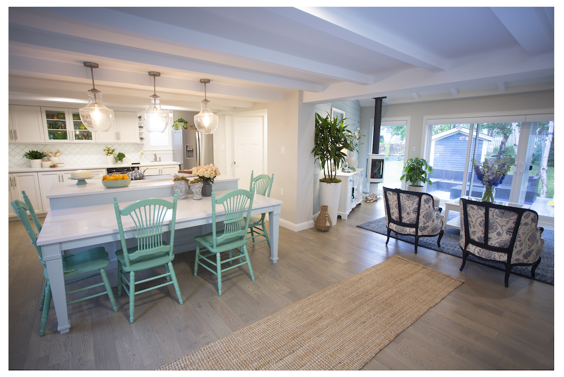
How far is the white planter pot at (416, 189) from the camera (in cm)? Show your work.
Opposite edges: (406, 187), (424, 189)
Actual size ≈ 36.6 cm
Apparent size = sqrt((424 - 406)^2 + (189 - 187)^2) = 18 px
Focal length ≈ 270 px
Depth = focal length * actual size / apparent size = 270 * 36.6 / 18 = 549.0 cm
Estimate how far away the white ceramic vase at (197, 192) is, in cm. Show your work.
Opposite edges: (196, 182), (196, 200)
Actual size ≈ 21.6 cm
Apparent size = 200 - 182 = 18 px
Depth = focal length * actual size / apparent size = 270 * 21.6 / 18 = 324.0 cm
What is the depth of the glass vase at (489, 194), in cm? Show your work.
Opposite edges: (492, 185), (489, 202)
Actual size ≈ 25.5 cm
Apparent size = sqrt((492 - 489)^2 + (202 - 185)^2) = 17 px
Depth = focal length * actual size / apparent size = 270 * 25.5 / 17 = 405.0 cm
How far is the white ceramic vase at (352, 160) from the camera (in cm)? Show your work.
Opposite edges: (351, 151), (351, 168)
Actual size ≈ 35.0 cm
Apparent size = 168 - 151 = 17 px
Depth = focal length * actual size / apparent size = 270 * 35.0 / 17 = 555.9 cm
